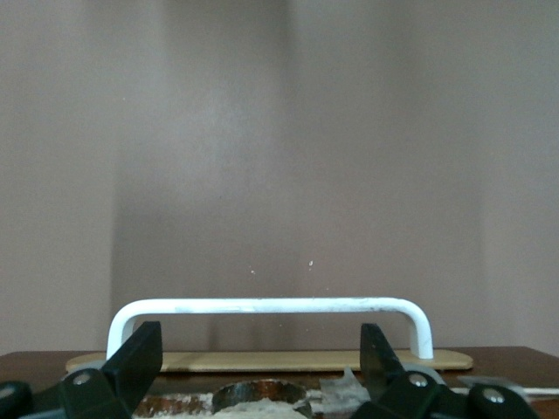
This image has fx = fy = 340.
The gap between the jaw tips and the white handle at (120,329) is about 0.079 m.
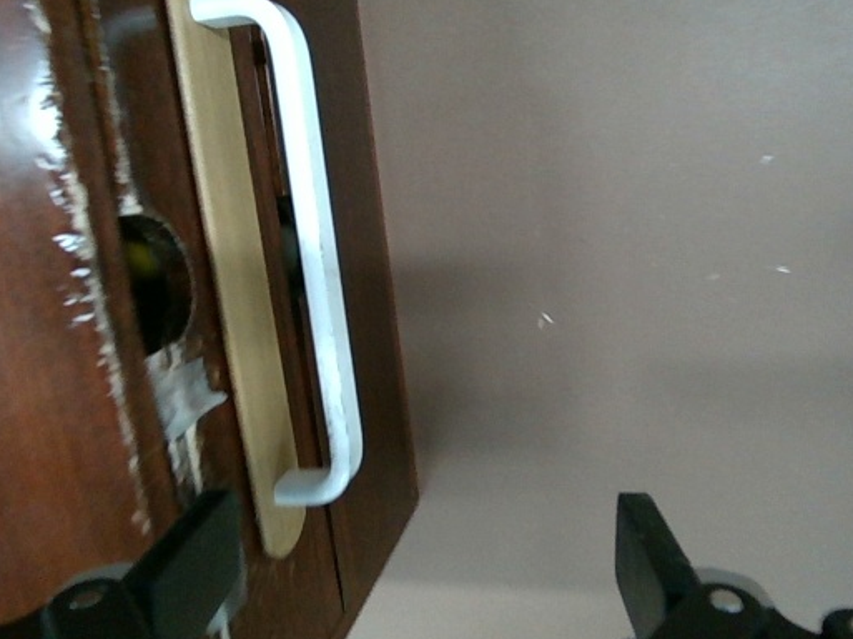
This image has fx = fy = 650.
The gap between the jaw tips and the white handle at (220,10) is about 0.157 m.
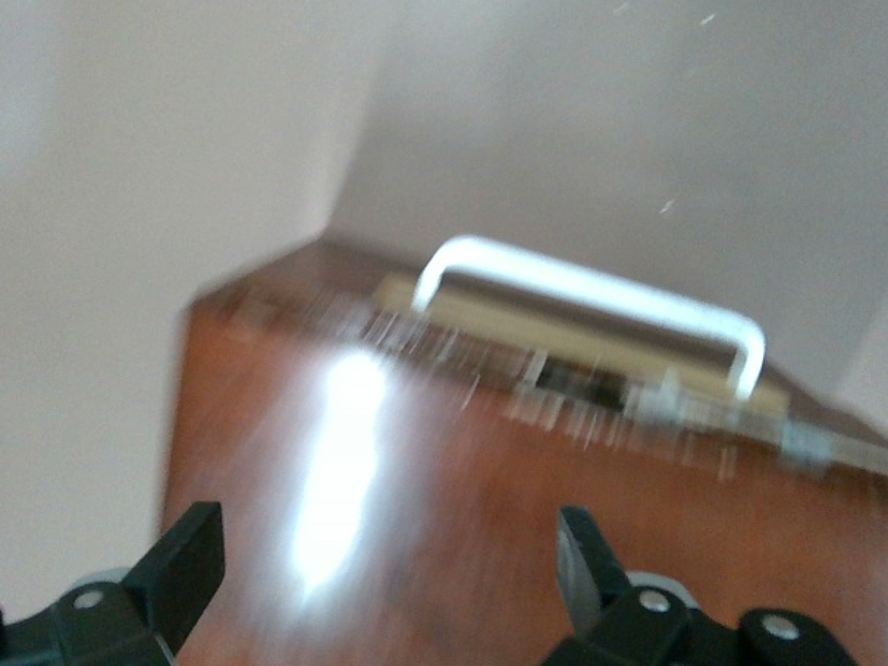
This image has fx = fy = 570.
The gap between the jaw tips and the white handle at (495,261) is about 0.151 m.
